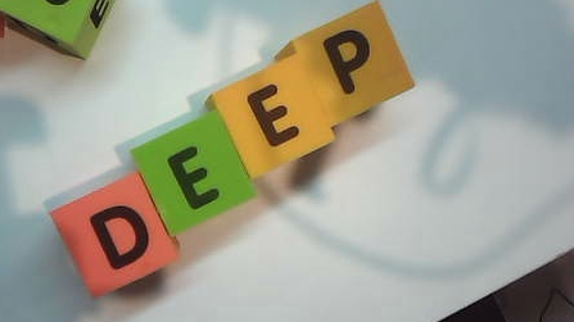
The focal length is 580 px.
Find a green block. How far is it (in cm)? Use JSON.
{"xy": [191, 167], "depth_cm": 30.2}
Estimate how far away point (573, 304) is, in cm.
105.5
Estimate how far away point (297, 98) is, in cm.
30.4
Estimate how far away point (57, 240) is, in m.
0.35
